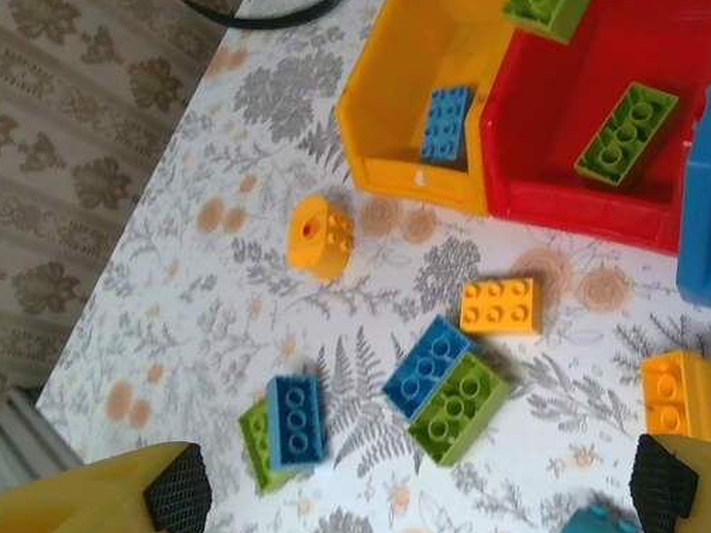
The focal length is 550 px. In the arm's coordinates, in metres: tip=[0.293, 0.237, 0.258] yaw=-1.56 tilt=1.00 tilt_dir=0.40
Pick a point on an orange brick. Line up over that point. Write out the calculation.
Orange brick: at (501, 308)
Spot straight below the gripper: (656, 497)
Offset right in the image ≈ -0.067 m
Offset up in the image ≈ 0.110 m
Image right, in the arm's axes = (cos(yaw), sin(yaw)) = (cos(-1.56), sin(-1.56)) = (0.011, -1.000)
Image up, in the arm's axes = (-sin(yaw), cos(yaw)) = (1.000, 0.011)
Move = offset right * image right + offset up * image up = -0.067 * (0.011, -1.000) + 0.110 * (1.000, 0.011) = (0.109, 0.068) m
Target = tip + move = (0.293, 0.237) + (0.109, 0.068) = (0.402, 0.305) m
Distance to move = sqrt(0.109^2 + 0.068^2) = 0.128 m
Already lined up (within 0.02 m)? 0.128 >= 0.02, so no
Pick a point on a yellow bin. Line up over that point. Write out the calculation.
Yellow bin: at (397, 102)
Spot straight below the gripper: (656, 497)
Offset right in the image ≈ -0.129 m
Offset up in the image ≈ 0.286 m
Image right, in the arm's axes = (cos(yaw), sin(yaw)) = (cos(-1.56), sin(-1.56)) = (0.011, -1.000)
Image up, in the arm's axes = (-sin(yaw), cos(yaw)) = (1.000, 0.011)
Move = offset right * image right + offset up * image up = -0.129 * (0.011, -1.000) + 0.286 * (1.000, 0.011) = (0.285, 0.132) m
Target = tip + move = (0.293, 0.237) + (0.285, 0.132) = (0.578, 0.369) m
Distance to move = sqrt(0.285^2 + 0.132^2) = 0.314 m
Already lined up (within 0.02 m)? 0.314 >= 0.02, so no
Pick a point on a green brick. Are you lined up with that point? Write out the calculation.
Green brick: at (628, 131)
Spot straight below the gripper: (656, 497)
Offset right in the image ≈ 0.027 m (as if seen from straight overhead; perspective puts the point's pixel left of the landing spot)
Offset up in the image ≈ 0.204 m
Image right, in the arm's axes = (cos(yaw), sin(yaw)) = (cos(-1.56), sin(-1.56)) = (0.011, -1.000)
Image up, in the arm's axes = (-sin(yaw), cos(yaw)) = (1.000, 0.011)
Move = offset right * image right + offset up * image up = 0.027 * (0.011, -1.000) + 0.204 * (1.000, 0.011) = (0.204, -0.025) m
Target = tip + move = (0.293, 0.237) + (0.204, -0.025) = (0.497, 0.212) m
Distance to move = sqrt(0.204^2 + (-0.025)^2) = 0.206 m
Lined up (within 0.02 m)? 0.206 >= 0.02, so no
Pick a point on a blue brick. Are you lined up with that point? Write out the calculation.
Blue brick: at (445, 124)
Spot straight below the gripper: (656, 497)
Offset right in the image ≈ -0.092 m
Offset up in the image ≈ 0.254 m
Image right, in the arm's axes = (cos(yaw), sin(yaw)) = (cos(-1.56), sin(-1.56)) = (0.011, -1.000)
Image up, in the arm's axes = (-sin(yaw), cos(yaw)) = (1.000, 0.011)
Move = offset right * image right + offset up * image up = -0.092 * (0.011, -1.000) + 0.254 * (1.000, 0.011) = (0.253, 0.095) m
Target = tip + move = (0.293, 0.237) + (0.253, 0.095) = (0.546, 0.332) m
Distance to move = sqrt(0.253^2 + 0.095^2) = 0.270 m
Lined up (within 0.02 m)? 0.270 >= 0.02, so no
